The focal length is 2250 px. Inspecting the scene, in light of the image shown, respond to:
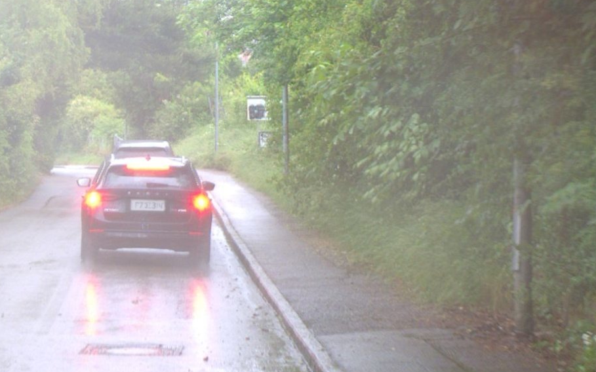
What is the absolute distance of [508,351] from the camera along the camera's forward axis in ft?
54.8

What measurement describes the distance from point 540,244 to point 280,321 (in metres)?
5.12

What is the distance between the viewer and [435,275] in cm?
2281

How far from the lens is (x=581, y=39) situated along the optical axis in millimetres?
14667

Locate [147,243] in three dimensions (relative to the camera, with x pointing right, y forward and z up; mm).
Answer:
(-1943, 29014, -749)

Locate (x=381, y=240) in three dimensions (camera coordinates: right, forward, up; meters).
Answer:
(1.00, 27.06, -0.64)

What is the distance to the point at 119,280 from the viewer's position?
95.3ft

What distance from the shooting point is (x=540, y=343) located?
1670 centimetres

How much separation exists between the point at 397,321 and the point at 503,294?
97 cm

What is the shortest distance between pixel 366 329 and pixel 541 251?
2.84m

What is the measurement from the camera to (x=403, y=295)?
2309 centimetres

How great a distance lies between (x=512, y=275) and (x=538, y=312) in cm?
83

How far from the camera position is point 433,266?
75.0 feet

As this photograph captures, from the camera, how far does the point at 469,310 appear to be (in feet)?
68.2

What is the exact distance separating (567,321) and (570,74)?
428 centimetres

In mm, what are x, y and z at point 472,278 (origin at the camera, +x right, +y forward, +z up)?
(1581, 20434, -838)

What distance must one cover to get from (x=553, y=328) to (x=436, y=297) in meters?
4.83

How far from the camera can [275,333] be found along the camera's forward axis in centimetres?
1995
